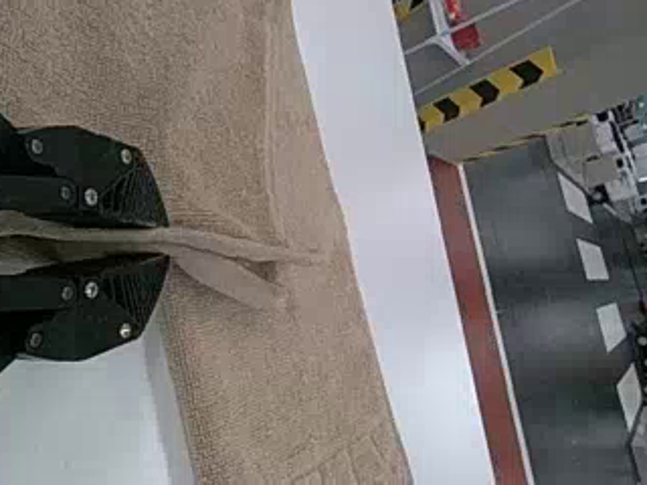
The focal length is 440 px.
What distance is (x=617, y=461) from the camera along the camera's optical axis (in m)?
4.662

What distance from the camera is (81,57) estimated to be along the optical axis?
0.225m

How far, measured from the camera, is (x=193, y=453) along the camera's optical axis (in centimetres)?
22.3

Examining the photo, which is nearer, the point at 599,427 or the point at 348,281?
the point at 348,281

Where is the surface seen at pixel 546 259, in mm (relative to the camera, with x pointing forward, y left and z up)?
(4441, -2250, -173)

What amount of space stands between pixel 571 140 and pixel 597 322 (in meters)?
2.567

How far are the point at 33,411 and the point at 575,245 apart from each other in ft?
21.905

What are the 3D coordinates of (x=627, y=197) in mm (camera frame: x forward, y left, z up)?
(7839, -5417, 811)

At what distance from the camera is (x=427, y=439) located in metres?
0.379

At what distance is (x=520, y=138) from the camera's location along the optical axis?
2.622 m

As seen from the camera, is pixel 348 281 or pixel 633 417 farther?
pixel 633 417

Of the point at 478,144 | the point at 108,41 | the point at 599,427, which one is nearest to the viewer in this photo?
the point at 108,41

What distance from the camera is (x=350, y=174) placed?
39.2 cm

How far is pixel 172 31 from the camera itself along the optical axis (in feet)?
0.853

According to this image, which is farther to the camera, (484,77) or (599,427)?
(599,427)

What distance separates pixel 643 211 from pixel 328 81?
1504.3 cm

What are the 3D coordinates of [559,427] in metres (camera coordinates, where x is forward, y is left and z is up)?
(3.432, -1.836, -1.443)

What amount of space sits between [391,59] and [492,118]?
2.021m

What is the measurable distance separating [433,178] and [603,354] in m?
4.330

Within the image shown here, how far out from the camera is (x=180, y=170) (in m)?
0.249

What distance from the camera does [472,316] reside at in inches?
104.07

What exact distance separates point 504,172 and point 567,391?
200.3 centimetres

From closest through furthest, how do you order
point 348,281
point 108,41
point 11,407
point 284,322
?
point 11,407, point 108,41, point 284,322, point 348,281
